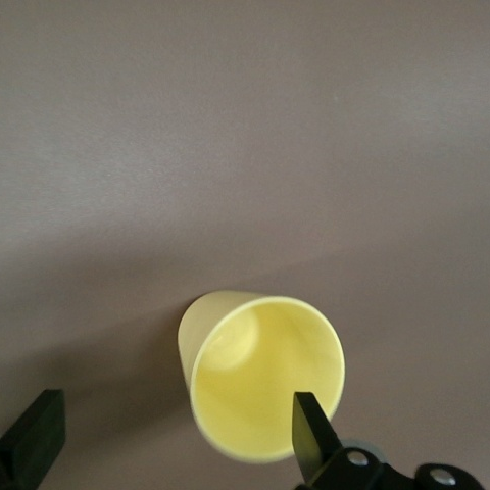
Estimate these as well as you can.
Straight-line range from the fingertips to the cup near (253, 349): 10.8 centimetres.
